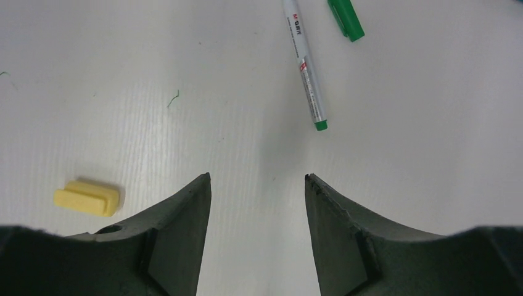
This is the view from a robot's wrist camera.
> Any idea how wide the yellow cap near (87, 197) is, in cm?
around 2.3 cm
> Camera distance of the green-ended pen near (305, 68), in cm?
around 21.0 cm
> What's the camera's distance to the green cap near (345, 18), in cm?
around 20.1 cm
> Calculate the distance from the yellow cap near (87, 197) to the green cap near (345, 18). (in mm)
around 245 mm
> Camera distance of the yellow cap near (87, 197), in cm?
around 21.1 cm
